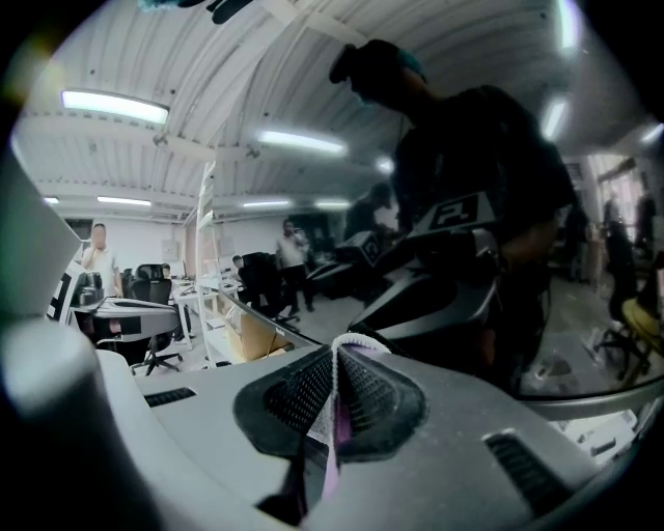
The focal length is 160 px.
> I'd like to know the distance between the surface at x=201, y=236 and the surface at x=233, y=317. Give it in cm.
83.6
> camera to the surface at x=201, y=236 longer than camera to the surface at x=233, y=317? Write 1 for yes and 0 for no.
1
